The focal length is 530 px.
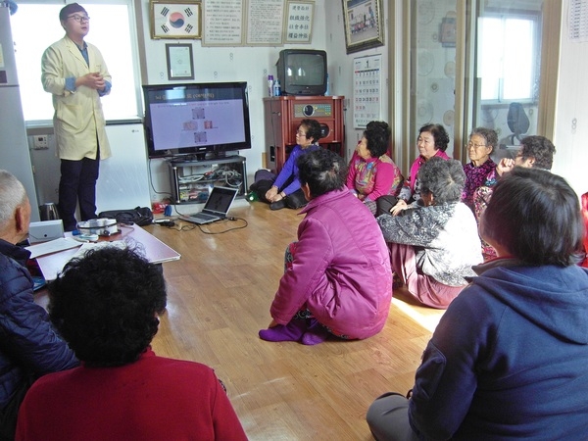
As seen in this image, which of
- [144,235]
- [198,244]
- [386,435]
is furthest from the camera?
[198,244]

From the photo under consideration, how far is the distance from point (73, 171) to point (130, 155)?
726mm

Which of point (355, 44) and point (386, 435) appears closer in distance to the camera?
point (386, 435)

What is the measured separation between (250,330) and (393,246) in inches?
33.9

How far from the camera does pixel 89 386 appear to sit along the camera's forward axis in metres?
0.87

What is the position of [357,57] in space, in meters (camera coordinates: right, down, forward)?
(0.63, -1.63, 5.32)

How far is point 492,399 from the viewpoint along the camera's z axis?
1.09 metres

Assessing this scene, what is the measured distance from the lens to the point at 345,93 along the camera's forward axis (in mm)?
5695

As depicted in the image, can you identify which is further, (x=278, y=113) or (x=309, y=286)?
(x=278, y=113)

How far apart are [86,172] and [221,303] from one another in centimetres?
218

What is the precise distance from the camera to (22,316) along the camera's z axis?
1.31 meters

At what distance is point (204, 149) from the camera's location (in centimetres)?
527

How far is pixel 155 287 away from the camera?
3.12ft

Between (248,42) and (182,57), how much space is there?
0.72 m

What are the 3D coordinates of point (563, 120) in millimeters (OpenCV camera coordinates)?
(1593, -593, 3152)

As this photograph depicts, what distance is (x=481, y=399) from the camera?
1.11 m

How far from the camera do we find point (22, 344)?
1.32 meters

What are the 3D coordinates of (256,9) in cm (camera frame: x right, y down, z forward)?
(-39, -216, 547)

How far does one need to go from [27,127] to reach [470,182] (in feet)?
12.7

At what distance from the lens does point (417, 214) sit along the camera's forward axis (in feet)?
8.51

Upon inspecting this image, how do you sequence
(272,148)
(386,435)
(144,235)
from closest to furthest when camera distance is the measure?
(386,435) → (144,235) → (272,148)

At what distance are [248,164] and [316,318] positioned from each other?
3.81 m

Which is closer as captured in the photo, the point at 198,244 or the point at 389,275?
the point at 389,275
